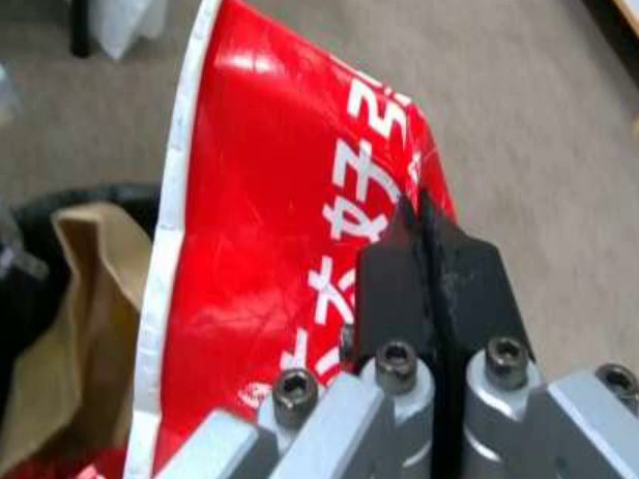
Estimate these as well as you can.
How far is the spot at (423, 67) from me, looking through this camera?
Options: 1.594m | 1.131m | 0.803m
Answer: 1.131m
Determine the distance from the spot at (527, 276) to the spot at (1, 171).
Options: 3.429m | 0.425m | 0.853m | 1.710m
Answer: 0.853m
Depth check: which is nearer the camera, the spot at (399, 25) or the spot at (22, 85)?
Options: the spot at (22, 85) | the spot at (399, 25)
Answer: the spot at (22, 85)
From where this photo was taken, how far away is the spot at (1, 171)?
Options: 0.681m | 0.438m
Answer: 0.681m
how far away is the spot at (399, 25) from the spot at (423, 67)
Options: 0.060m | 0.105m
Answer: 0.105m
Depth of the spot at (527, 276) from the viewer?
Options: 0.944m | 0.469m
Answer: 0.944m
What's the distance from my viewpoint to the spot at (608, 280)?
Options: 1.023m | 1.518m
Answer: 1.023m
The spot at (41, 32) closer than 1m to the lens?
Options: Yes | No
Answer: Yes
